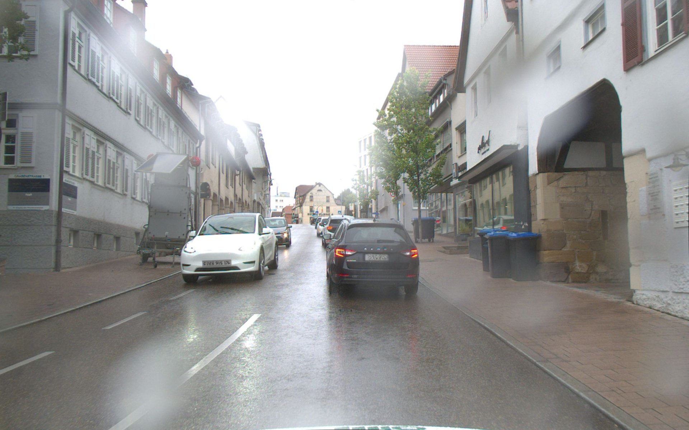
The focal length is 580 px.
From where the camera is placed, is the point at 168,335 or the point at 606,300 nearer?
the point at 168,335

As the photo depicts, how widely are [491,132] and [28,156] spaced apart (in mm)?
12818

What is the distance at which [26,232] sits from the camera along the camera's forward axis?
50.0 ft

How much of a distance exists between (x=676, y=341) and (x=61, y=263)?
581 inches

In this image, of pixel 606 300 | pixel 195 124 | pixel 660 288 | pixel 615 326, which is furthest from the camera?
pixel 195 124

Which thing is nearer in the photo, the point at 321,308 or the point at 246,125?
the point at 321,308

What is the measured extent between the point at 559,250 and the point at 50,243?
12.8 metres

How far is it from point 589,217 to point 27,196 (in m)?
14.2

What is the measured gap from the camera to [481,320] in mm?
8618

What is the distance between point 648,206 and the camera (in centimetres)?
913

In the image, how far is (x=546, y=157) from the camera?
44.2 ft

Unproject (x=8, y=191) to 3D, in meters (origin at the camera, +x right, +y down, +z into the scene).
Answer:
(-9.04, -0.50, 15.31)

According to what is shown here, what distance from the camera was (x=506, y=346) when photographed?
7.03m

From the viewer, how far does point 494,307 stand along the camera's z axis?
951cm

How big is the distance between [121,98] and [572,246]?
1626 centimetres

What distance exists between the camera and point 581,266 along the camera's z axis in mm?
13249

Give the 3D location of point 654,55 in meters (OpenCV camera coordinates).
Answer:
(4.72, -2.31, 9.01)

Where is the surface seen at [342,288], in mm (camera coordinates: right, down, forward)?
(-145, 1331, 10529)

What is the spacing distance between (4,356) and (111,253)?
207 inches

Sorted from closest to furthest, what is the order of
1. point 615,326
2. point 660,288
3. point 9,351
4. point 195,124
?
point 615,326
point 660,288
point 9,351
point 195,124

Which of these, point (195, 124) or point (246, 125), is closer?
point (195, 124)

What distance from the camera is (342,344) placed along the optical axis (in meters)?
10.3

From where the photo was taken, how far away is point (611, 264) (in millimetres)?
13278
